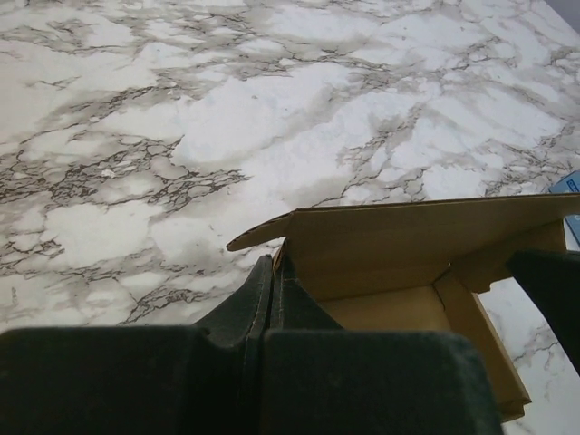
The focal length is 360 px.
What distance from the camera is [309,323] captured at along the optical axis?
0.082 m

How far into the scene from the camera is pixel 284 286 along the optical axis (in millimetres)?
109

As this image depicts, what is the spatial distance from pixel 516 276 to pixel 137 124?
0.827ft

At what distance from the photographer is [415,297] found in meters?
0.221

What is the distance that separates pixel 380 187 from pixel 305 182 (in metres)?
0.061

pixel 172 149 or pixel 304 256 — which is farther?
pixel 172 149

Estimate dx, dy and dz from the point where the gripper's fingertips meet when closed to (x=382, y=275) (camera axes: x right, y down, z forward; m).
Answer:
(0.057, 0.011, 0.048)

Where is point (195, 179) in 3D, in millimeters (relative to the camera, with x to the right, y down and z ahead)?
(-66, -29, 241)

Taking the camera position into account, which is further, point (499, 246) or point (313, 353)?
point (499, 246)

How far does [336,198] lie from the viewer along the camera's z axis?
26.3cm

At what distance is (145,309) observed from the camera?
0.195m

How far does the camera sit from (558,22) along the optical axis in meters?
0.512

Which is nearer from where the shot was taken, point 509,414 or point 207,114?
point 509,414

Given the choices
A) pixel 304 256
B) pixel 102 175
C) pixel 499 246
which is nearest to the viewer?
pixel 304 256

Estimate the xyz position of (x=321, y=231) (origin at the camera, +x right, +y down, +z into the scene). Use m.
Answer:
(0.010, 0.003, 0.129)

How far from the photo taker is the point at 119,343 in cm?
3.3

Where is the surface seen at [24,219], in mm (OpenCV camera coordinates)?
(-155, -1, 202)

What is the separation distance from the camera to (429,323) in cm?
21.6

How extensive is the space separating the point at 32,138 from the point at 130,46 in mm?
113

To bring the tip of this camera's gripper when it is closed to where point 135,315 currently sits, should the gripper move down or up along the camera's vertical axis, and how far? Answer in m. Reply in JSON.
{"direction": "down", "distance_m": 0.032}

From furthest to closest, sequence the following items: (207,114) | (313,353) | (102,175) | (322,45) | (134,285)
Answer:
(322,45) > (207,114) > (102,175) > (134,285) > (313,353)

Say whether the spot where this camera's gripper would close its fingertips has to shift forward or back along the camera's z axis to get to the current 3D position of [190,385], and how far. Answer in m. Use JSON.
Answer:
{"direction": "back", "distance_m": 0.111}

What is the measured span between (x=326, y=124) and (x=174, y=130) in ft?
0.401

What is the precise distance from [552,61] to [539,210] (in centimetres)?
43.2

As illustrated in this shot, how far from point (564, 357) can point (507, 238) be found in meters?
0.141

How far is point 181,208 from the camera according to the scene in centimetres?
22.9

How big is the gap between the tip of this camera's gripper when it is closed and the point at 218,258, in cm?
8.0
